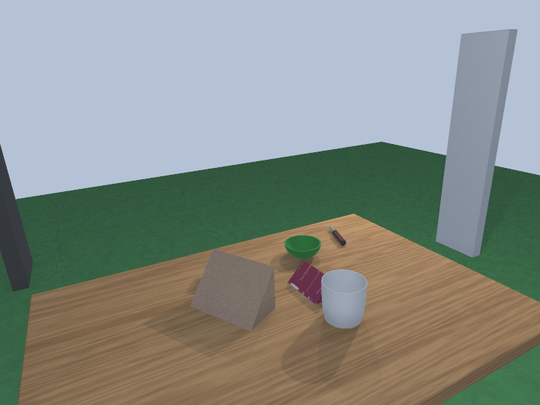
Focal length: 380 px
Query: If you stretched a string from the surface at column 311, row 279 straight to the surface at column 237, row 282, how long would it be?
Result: 6.6 inches
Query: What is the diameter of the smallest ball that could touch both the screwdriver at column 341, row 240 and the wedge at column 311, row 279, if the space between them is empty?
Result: 7.5 inches
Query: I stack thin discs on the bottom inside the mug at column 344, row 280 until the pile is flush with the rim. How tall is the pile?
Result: 2.9 inches
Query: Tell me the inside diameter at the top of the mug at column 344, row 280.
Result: 3.3 inches
